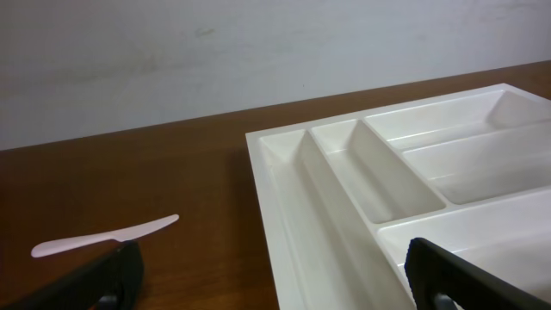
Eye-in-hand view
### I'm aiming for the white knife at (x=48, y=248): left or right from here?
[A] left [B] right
A

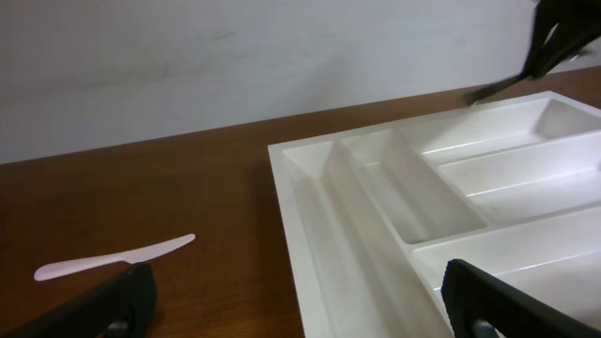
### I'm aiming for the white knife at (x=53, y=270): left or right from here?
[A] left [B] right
A

